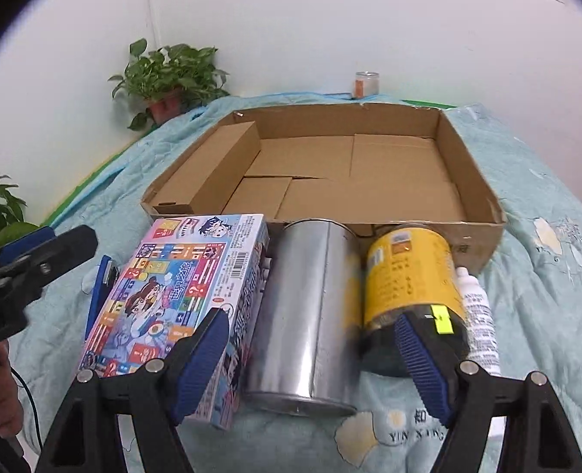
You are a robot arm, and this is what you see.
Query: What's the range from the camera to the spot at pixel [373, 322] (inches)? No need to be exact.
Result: The camera is 7 in from the spot at pixel [373, 322].
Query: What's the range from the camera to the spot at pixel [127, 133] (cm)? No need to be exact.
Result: 91 cm or so.
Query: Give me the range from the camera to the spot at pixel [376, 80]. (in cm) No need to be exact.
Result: Somewhere near 79 cm.
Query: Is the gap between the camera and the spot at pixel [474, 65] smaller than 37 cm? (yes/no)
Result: No.
